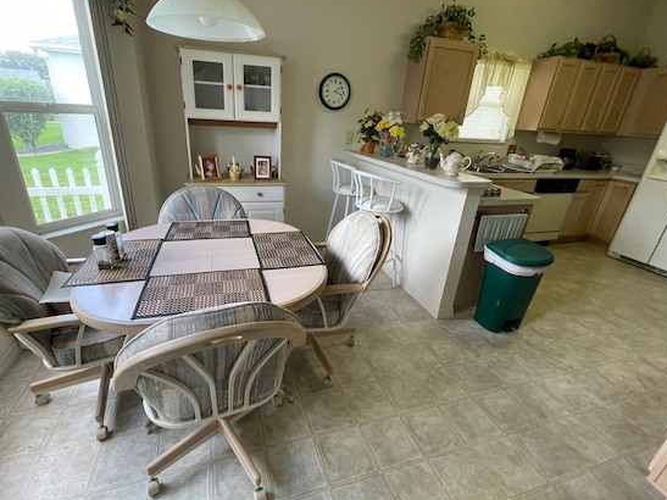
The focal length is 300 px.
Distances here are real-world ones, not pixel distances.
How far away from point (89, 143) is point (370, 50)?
110 inches

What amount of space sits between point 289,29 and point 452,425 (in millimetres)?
3411

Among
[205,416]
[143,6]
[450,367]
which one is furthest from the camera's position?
[143,6]

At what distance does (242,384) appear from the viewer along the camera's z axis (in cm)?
106

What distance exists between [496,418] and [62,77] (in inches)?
139

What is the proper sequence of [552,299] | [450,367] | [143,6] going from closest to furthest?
[450,367] < [143,6] < [552,299]

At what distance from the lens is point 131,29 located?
6.94ft

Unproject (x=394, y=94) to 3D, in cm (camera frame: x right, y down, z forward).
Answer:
(67, -176, 340)

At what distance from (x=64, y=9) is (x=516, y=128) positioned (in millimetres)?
4771

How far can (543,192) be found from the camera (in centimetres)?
375

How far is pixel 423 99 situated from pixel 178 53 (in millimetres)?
2370

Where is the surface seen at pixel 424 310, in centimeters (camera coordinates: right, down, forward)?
(73, 49, 255)

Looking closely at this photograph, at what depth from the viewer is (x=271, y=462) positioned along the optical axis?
1341mm

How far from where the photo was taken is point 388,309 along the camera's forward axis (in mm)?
2533

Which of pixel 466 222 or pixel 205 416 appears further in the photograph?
pixel 466 222

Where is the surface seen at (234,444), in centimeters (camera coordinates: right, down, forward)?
(-42, 81, 126)

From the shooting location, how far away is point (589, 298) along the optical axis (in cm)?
298

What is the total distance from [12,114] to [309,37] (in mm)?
2471

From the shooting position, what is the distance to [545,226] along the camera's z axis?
3933 mm

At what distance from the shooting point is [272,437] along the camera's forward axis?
4.75 feet

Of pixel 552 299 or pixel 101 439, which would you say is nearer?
pixel 101 439

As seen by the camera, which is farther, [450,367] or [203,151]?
[203,151]

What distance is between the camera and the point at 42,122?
1920 mm
